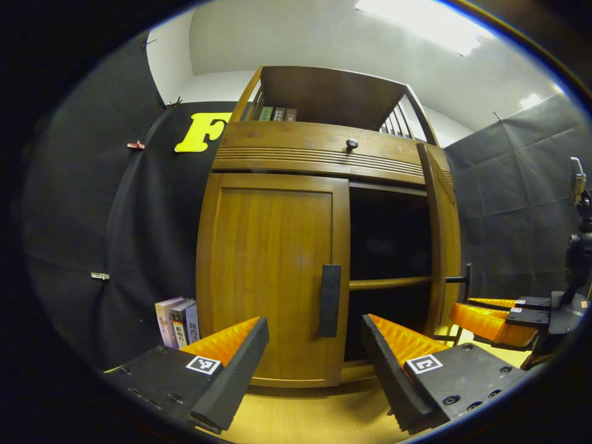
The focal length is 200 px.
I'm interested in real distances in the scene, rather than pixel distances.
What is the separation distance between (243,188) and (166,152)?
0.796 meters

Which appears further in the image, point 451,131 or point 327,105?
point 451,131

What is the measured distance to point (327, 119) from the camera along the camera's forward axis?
0.839 meters

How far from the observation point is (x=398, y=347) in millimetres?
81

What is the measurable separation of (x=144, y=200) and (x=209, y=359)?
3.138 ft

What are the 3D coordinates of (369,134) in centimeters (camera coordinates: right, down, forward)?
(17.1, -23.8, 40.5)

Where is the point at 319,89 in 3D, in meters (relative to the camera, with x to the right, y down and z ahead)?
(0.083, -0.628, 0.642)

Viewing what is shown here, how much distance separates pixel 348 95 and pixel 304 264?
79.3cm

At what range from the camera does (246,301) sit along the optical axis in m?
0.316

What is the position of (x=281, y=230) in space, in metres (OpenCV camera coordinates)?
(-0.026, 0.018, 0.347)

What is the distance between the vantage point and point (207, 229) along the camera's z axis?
33.1 cm

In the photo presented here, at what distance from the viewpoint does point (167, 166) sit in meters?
0.780

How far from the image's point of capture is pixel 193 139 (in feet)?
2.748

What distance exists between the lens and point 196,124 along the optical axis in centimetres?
86.8

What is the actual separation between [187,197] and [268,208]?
605 mm

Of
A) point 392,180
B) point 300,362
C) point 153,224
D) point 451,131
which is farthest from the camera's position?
point 451,131

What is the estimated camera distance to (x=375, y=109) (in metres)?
0.709

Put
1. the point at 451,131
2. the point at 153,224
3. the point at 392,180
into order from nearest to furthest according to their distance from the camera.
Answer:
the point at 392,180
the point at 153,224
the point at 451,131

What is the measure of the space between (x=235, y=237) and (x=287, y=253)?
0.099 meters

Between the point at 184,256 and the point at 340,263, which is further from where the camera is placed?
the point at 184,256

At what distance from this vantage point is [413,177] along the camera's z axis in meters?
0.374

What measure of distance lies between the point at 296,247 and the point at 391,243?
1.595 ft
